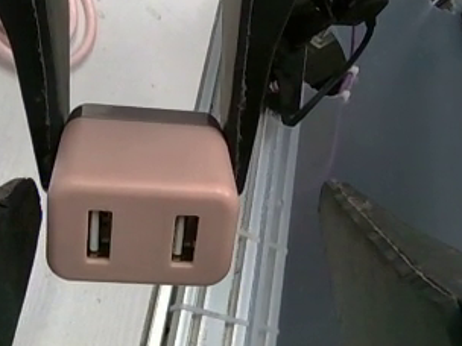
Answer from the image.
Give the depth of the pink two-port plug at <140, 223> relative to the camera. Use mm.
approx. 123 mm
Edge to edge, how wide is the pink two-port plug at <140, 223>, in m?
approx. 0.039 m
